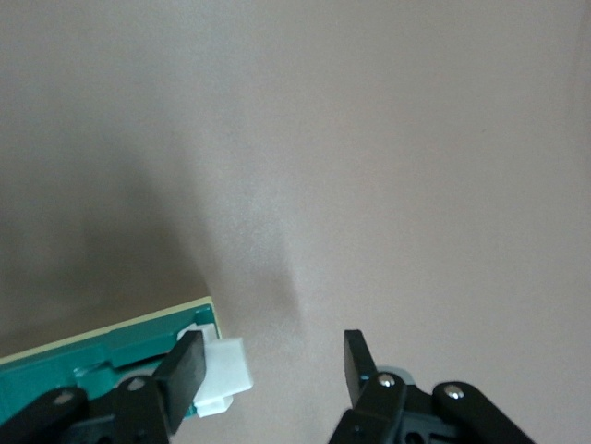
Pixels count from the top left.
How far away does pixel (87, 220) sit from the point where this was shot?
roughly 19.2 cm
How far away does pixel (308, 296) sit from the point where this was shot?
roughly 22.6 cm
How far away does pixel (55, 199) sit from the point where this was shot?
roughly 18.8 cm
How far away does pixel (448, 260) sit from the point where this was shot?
roughly 25.5 cm
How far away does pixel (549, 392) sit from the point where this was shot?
roughly 28.0 cm
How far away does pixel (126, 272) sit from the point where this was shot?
roughly 19.6 cm
